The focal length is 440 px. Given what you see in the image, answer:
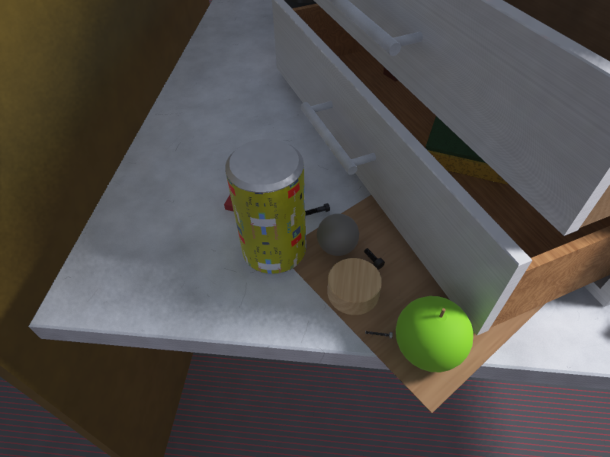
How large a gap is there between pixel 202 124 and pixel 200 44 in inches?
9.09

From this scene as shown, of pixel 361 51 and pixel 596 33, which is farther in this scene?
pixel 361 51

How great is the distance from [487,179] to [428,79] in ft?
0.563

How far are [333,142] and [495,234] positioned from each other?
0.202 m

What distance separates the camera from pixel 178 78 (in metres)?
0.686

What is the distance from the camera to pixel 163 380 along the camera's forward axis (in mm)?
933

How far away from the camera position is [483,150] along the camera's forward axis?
1.116ft

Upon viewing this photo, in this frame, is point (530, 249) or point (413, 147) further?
point (530, 249)

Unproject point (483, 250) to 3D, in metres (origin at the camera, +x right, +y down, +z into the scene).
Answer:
(0.134, 0.017, 0.331)

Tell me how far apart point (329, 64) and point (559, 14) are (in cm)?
24.4

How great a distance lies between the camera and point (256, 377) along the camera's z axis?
1076 millimetres

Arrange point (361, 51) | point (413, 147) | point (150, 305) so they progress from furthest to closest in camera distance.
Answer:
point (361, 51) > point (150, 305) > point (413, 147)

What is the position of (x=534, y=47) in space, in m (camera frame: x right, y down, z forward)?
(0.140, -0.111, 0.269)

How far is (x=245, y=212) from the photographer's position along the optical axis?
37.3cm

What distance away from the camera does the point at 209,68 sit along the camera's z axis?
70.2 cm

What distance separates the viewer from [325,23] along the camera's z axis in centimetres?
63.9

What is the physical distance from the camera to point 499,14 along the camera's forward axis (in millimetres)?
286

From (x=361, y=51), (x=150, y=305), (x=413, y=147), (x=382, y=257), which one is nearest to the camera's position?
(x=413, y=147)

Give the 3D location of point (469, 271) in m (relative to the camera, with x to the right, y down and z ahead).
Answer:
(0.133, 0.035, 0.357)

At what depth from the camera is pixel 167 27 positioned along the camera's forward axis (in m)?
0.837

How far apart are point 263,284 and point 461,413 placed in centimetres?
79.5

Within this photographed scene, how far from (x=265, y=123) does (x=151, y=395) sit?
23.73 inches
